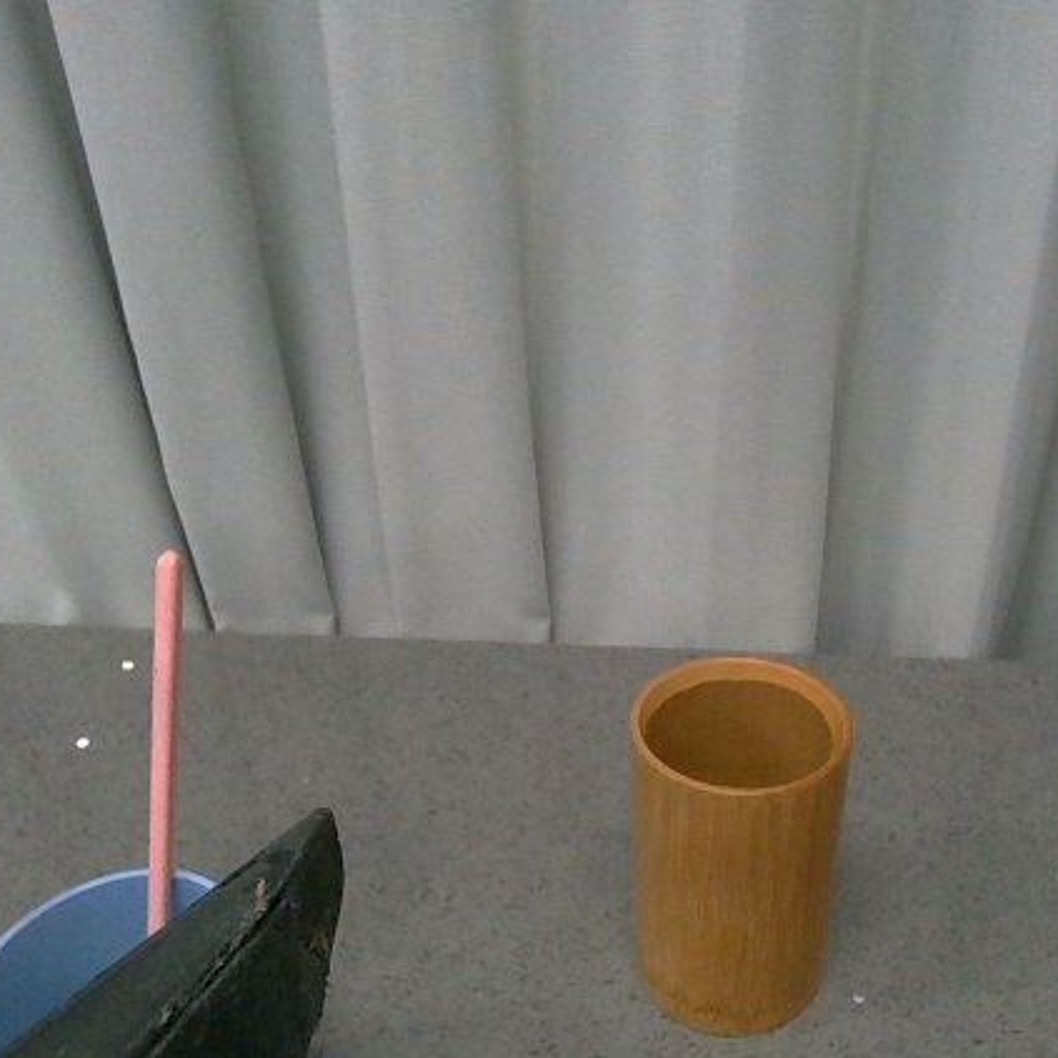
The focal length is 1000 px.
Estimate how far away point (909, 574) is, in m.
0.622
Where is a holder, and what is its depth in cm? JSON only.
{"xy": [741, 844], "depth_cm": 34.1}
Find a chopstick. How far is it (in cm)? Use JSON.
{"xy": [163, 736], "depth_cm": 27.7}
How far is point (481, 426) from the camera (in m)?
0.560
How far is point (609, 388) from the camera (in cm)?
56.9
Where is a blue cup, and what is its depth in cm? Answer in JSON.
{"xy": [61, 961], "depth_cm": 32.2}
